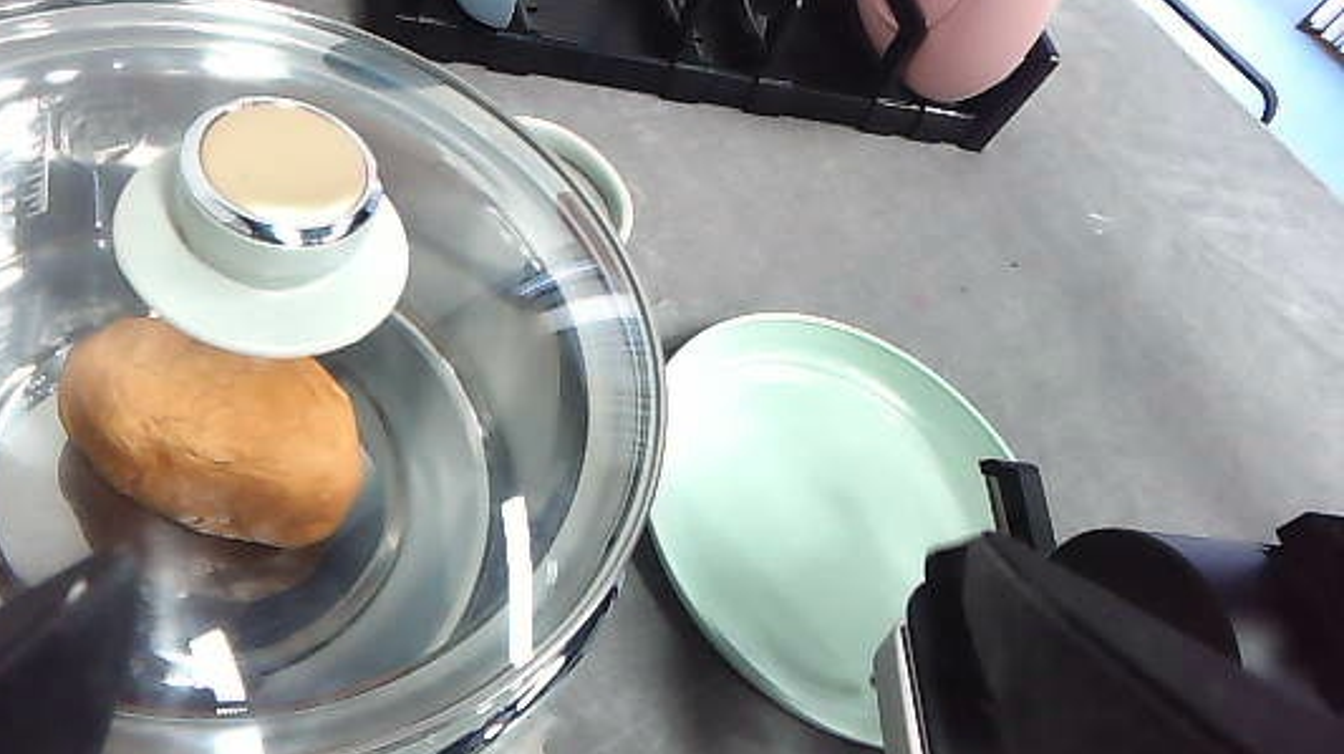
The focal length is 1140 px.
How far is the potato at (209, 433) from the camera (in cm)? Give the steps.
Real size: about 9.0 cm
Endpoints: (60, 395), (360, 472)
Size in the image = sqrt((360 - 60)^2 + (472 - 395)^2) = 310 px
Distance from the camera = focal length * real size / size in the image = 1140 * 9.0 / 310 = 33.1 cm
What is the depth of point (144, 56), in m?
0.36
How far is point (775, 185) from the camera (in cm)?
65.2
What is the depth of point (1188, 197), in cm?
80.2
